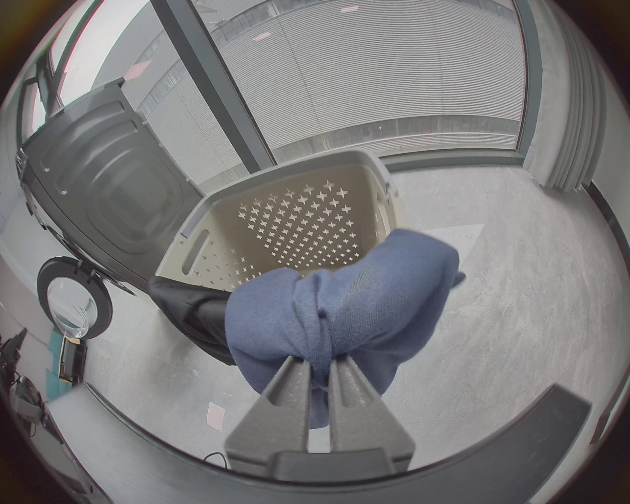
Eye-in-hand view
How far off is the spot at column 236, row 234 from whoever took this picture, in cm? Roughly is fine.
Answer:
41 cm
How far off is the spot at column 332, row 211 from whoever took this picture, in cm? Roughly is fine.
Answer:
35 cm
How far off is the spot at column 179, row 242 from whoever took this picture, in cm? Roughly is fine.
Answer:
29 cm
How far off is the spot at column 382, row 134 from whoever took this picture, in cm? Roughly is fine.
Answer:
68 cm
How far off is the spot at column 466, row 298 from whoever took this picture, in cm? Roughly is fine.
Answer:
35 cm
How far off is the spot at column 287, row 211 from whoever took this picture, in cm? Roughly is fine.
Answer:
37 cm
